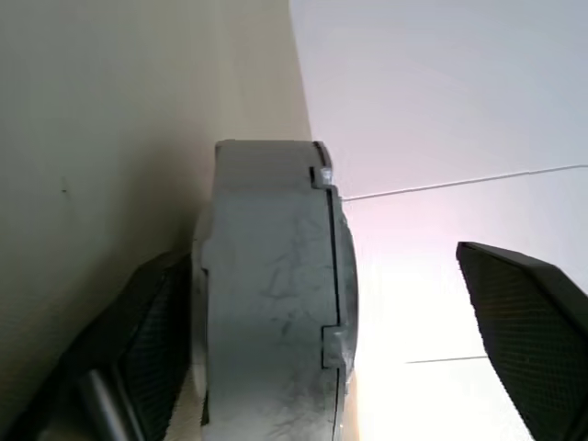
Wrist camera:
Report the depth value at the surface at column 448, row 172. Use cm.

57.0 centimeters

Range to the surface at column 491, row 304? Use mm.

84 millimeters

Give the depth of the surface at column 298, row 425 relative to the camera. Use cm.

7.5 centimeters

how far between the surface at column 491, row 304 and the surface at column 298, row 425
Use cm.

5.2 centimeters

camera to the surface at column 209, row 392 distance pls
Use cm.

6.6 centimeters

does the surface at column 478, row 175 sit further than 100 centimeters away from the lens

no

